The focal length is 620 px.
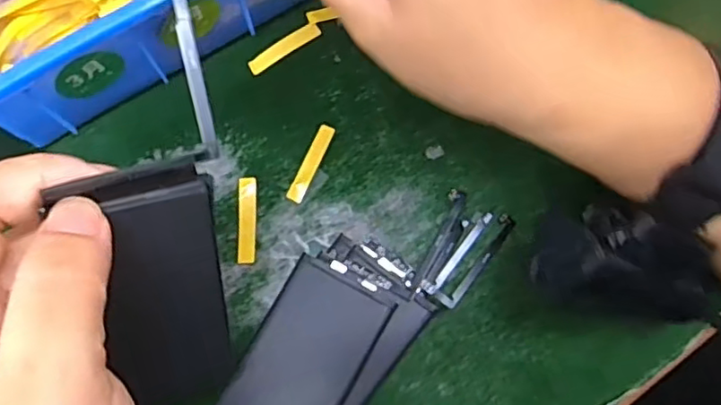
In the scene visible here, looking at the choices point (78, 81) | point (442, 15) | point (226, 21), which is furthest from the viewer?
point (226, 21)

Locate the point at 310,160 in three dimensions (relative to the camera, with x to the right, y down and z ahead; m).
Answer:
(-0.023, -0.019, 0.283)

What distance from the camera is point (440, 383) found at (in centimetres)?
26.0

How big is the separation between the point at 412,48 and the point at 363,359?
126mm

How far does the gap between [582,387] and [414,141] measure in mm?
130

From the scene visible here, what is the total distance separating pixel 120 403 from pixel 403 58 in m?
0.12

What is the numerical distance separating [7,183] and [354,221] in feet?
0.50

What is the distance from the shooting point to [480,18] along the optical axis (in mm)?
176

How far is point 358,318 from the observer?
0.25 meters

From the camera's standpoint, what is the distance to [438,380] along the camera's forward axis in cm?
26.1

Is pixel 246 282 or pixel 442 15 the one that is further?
pixel 246 282

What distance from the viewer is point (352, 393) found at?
0.802 ft

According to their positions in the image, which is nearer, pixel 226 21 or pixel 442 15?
pixel 442 15

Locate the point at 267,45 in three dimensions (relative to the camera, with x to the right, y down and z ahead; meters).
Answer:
(-0.045, -0.076, 0.299)

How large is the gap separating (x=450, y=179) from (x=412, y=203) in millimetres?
21

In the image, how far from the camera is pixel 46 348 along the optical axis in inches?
5.27

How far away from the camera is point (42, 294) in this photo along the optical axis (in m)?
0.14

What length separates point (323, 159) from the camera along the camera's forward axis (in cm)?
28.5

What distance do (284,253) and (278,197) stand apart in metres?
0.03

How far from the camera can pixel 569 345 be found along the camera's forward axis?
0.865 ft

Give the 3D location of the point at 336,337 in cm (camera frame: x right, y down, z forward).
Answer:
(-1.0, 5.4, 24.8)

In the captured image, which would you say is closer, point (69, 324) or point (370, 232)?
point (69, 324)

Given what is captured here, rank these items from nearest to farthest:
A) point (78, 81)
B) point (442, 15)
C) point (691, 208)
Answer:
1. point (442, 15)
2. point (691, 208)
3. point (78, 81)
